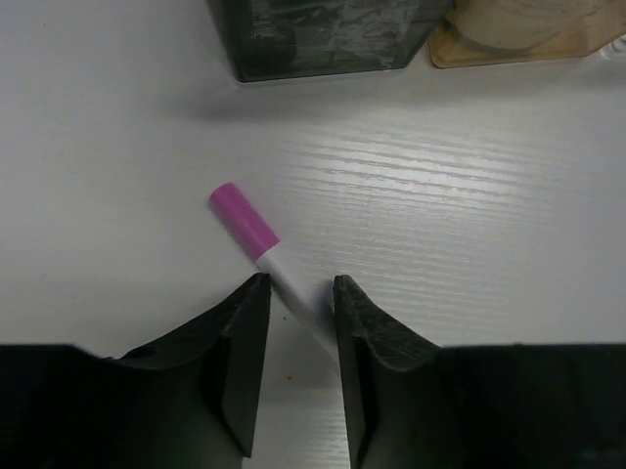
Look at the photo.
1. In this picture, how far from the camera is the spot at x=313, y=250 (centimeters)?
It's roughly 15.4 cm from the lens.
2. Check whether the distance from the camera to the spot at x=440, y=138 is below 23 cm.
Yep.
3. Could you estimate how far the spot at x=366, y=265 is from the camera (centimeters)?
Around 15.6 cm.
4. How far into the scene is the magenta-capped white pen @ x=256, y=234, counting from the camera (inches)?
Close to 5.8 in.
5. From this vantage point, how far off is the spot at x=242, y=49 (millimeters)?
Depth: 128 mm.
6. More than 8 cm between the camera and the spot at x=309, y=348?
Yep.
